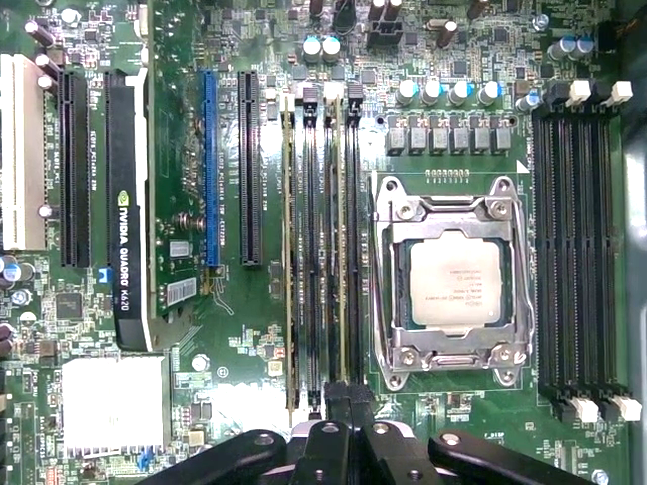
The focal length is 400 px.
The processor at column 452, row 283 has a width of 4.4 centimetres.
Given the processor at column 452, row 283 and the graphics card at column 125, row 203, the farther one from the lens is the processor.
